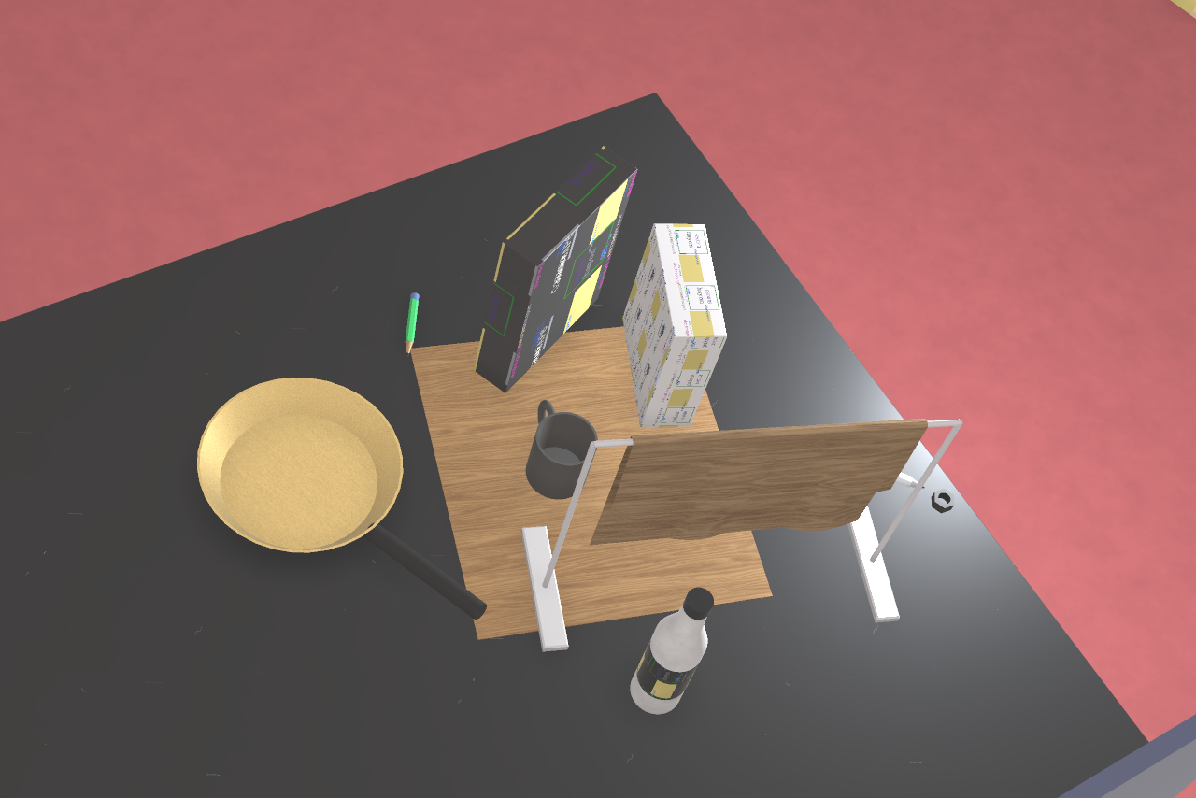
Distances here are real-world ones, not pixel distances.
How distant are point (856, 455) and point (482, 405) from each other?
0.520 meters

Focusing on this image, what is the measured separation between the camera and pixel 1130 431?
12.006 feet

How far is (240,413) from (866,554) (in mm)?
783

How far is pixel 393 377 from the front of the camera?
7.776 ft

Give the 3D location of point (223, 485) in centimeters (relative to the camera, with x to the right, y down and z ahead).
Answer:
(-44.2, 10.2, 223.9)

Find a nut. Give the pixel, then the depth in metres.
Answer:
(946, 497), 2.417 metres

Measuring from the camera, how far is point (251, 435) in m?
2.283

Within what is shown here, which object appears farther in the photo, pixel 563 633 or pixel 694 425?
pixel 694 425

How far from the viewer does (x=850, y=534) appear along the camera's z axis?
236.1 cm

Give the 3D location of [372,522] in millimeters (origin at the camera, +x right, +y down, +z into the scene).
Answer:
(-263, 145, 2212)

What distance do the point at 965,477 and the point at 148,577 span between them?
1817mm

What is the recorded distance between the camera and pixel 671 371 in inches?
90.28

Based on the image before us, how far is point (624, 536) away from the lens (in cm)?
218.3

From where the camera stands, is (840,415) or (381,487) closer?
(381,487)

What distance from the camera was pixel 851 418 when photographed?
246.6 centimetres

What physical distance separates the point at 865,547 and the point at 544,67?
183.2 centimetres

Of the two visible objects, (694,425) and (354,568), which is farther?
(694,425)

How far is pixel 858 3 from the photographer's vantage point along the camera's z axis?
4.175m
